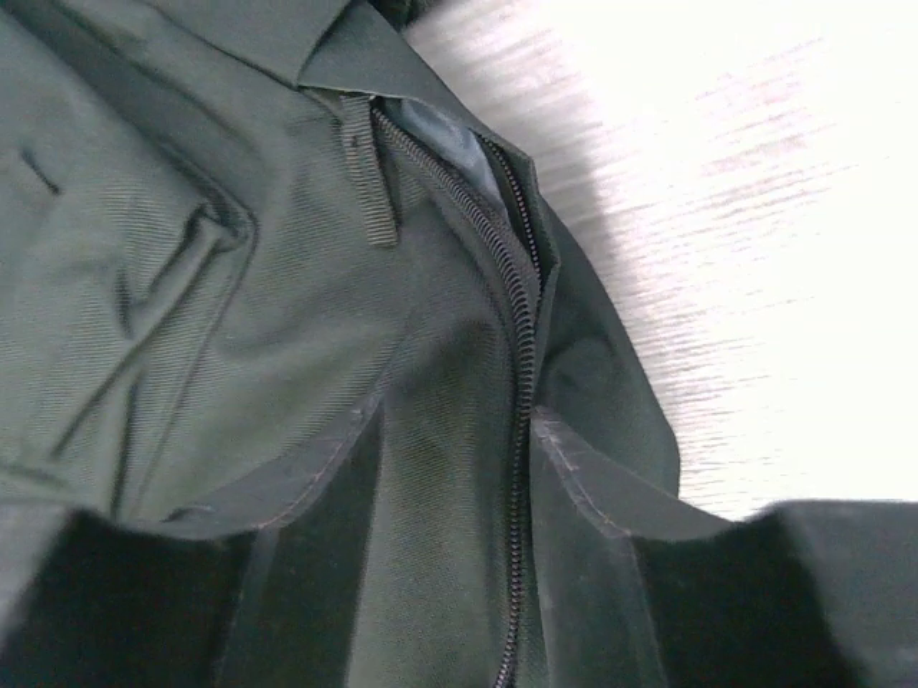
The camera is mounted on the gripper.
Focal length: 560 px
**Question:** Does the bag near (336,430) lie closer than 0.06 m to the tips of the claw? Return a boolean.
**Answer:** True

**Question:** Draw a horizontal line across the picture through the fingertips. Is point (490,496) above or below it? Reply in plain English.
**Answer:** In the picture, point (490,496) is below the fingertips.

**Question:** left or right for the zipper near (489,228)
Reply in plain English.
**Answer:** Relative to my fingers, the zipper near (489,228) is on my right.

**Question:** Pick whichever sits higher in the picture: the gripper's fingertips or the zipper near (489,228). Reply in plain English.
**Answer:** In the picture, the zipper near (489,228) appears higher than the gripper's fingertips.

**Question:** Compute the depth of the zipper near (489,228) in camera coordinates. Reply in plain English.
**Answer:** The zipper near (489,228) is at a depth of 0.163 m.

